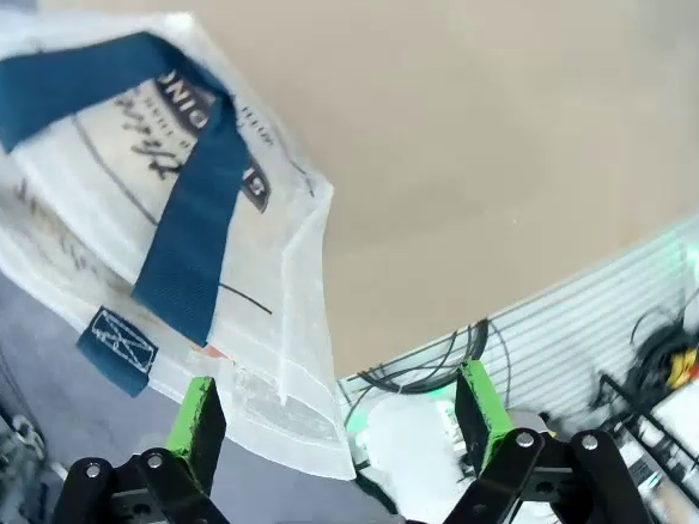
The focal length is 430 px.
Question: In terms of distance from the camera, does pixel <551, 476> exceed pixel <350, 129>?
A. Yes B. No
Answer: B.

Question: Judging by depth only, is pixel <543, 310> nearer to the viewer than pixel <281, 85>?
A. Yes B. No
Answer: B.

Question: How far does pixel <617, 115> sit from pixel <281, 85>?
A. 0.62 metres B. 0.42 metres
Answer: B.

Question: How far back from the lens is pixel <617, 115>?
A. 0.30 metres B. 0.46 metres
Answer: B.

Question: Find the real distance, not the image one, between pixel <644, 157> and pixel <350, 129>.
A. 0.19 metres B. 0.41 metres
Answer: B.

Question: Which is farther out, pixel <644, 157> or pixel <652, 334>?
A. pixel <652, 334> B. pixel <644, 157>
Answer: A.

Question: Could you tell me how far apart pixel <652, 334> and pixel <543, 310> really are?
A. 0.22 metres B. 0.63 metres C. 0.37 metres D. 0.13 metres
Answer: C.

